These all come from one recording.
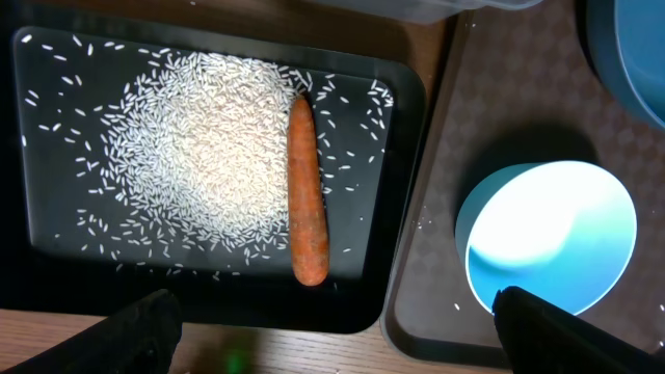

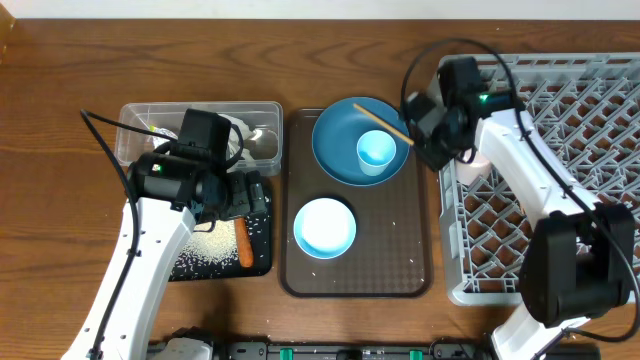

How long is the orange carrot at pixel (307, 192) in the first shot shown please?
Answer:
around 13.3 centimeters
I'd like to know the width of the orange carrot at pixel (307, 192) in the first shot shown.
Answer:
around 2.2 centimeters
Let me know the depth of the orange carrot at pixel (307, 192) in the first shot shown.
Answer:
around 22.6 centimeters
